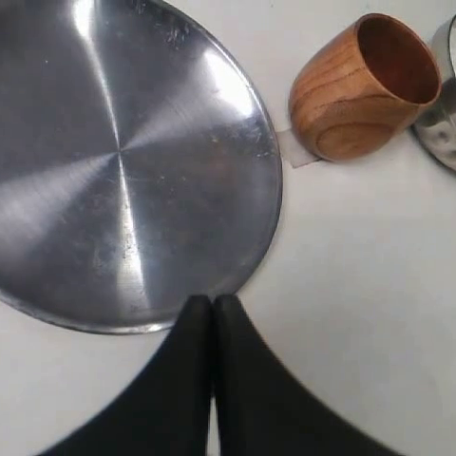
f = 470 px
Prompt: From the end effector's own viewpoint, up or down to point at the cup @ (365, 87)?
Response: up

Prompt: In which direction and by how much should the end effector translate sideways to align with the cup @ (365, 87)?
Response: right: 8.9 cm

Prompt: From the fingertips, how far forward (along the gripper axis) is the cup @ (365, 87)?
Response: 17.3 cm

